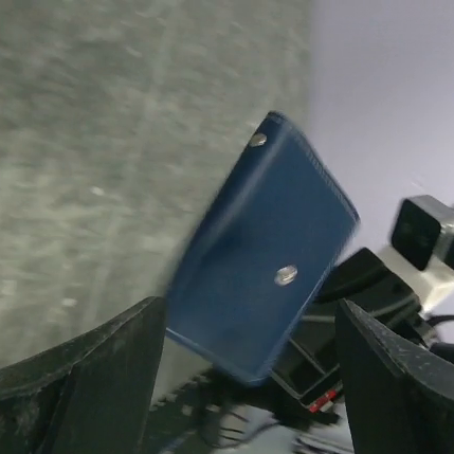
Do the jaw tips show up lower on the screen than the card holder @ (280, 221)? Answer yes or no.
yes
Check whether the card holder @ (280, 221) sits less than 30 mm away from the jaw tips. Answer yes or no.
no
